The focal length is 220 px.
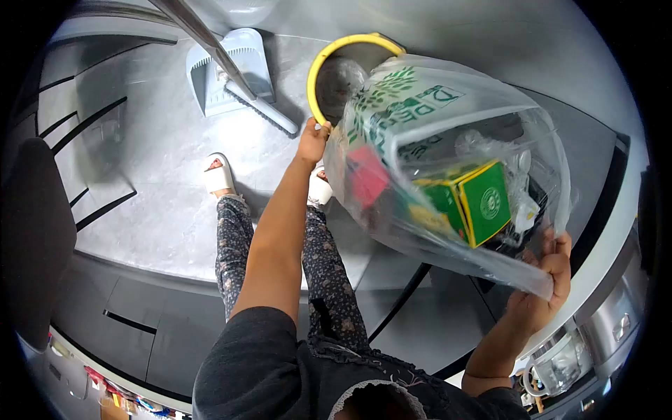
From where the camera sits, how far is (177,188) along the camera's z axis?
2.570 feet

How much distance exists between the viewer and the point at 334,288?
0.55m

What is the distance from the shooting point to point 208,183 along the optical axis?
28.90 inches

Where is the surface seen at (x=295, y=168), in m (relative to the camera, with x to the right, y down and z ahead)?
(-0.056, -0.091, 0.373)

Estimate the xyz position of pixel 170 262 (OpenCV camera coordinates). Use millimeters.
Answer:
(-948, 259, 1033)

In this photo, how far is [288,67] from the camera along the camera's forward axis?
0.58 metres

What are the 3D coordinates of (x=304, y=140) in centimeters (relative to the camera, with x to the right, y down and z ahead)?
(-4.4, -15.9, 40.7)

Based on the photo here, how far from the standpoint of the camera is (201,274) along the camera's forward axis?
106.9 cm

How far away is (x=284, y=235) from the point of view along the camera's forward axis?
30.1 cm

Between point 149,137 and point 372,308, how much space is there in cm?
124.4

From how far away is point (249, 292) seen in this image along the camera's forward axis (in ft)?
0.77

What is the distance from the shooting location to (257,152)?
29.26 inches

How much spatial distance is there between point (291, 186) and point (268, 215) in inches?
2.49

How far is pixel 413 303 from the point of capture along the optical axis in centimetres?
65.4
